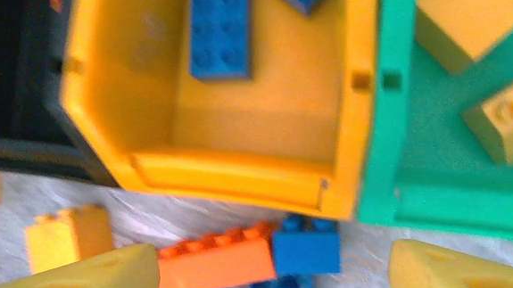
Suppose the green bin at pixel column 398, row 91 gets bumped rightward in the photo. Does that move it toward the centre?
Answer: no
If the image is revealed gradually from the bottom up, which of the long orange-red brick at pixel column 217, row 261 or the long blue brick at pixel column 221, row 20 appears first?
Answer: the long orange-red brick
